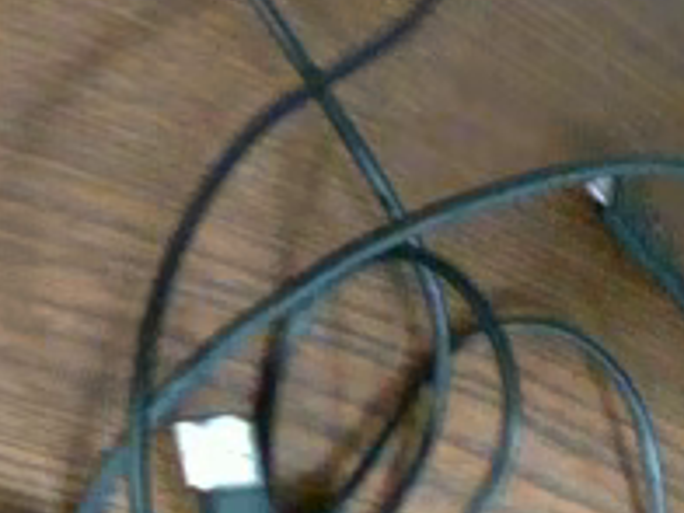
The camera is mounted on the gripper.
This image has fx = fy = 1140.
how far away is the spot at pixel (36, 476) from the camera in this shot
A rough figure will do.
Answer:
20 centimeters
Could you estimate how far the spot at pixel (294, 347) is from the camera? A rough figure will do.
Answer:
23 centimeters
I'd like the distance from the camera to the spot at pixel (549, 441). A rough figure will do.
Answer:
26 centimeters
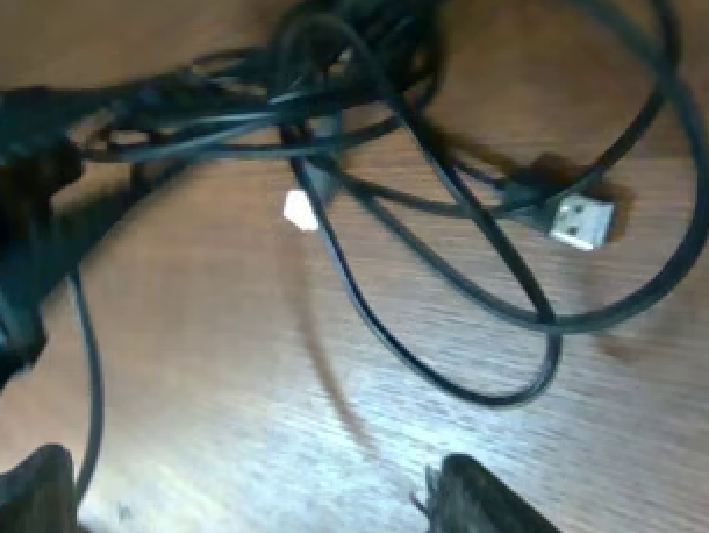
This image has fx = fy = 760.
how far away is the spot at pixel (310, 324) from the camera in this shot
A rough figure will do.
Answer:
31 centimeters
Could you estimate how far the spot at pixel (410, 129) is from the camera? A rough figure will do.
Answer:
24 centimeters
I'd like the distance from the camera to the spot at pixel (63, 382). A rough figure will do.
Answer:
57 centimeters
